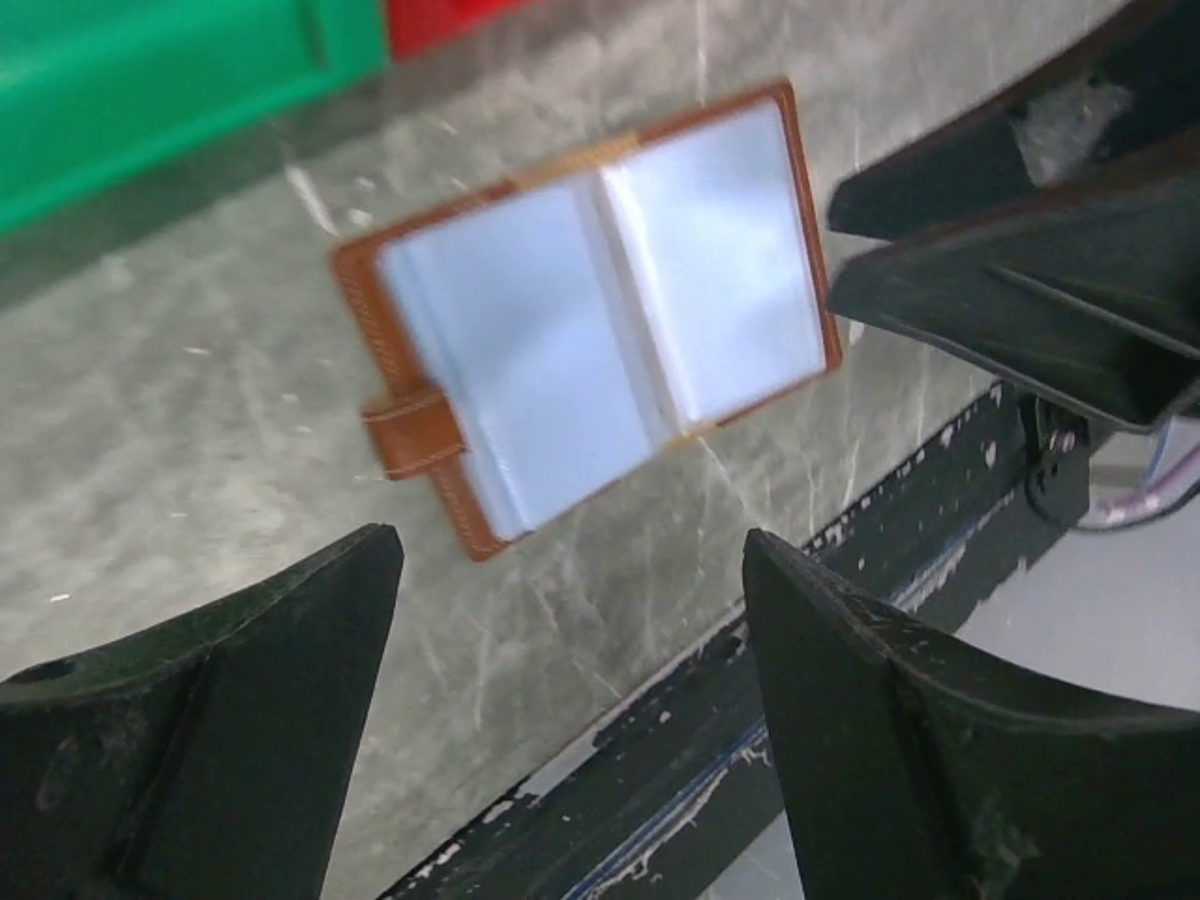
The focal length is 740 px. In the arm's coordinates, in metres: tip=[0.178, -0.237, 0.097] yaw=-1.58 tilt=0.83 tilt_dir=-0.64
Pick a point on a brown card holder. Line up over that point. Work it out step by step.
Brown card holder: pixel (409, 422)
Where the gripper would land: (463, 468)
Gap right in the picture ≈ -0.016 m
Gap up in the picture ≈ 0.016 m
Picture right, in the arm's axes = (cos(yaw), sin(yaw)) = (cos(-1.58), sin(-1.58)) = (-0.009, -1.000)
Picture up, in the arm's axes = (-sin(yaw), cos(yaw)) = (1.000, -0.009)
Move = gap right * picture right + gap up * picture up = -0.016 * (-0.009, -1.000) + 0.016 * (1.000, -0.009) = (0.016, 0.016) m
New position = tip + move = (0.178, -0.237) + (0.016, 0.016) = (0.194, -0.221) m
Length of the move = sqrt(0.016^2 + 0.016^2) = 0.023 m
Lined up before the move (within 0.02 m)? 0.023 >= 0.02, so no
